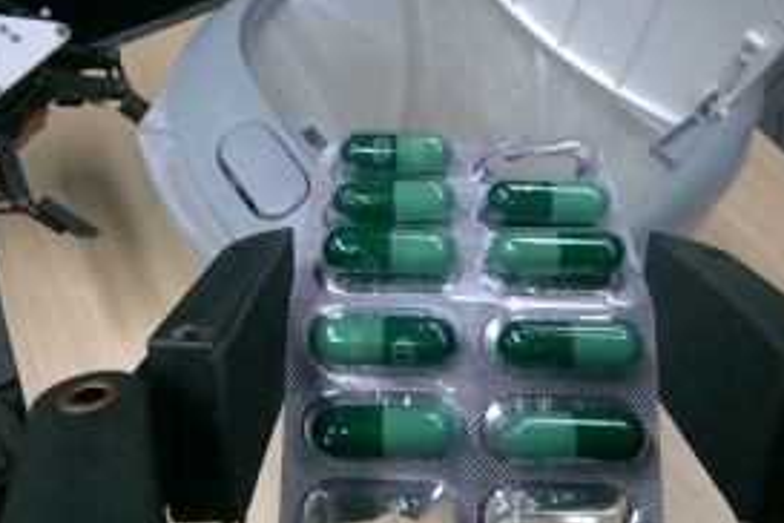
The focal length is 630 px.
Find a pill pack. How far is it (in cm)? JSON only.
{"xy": [472, 455], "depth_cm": 7.8}
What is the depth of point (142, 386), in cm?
6.4
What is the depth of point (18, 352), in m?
0.44
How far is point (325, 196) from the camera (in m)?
0.10
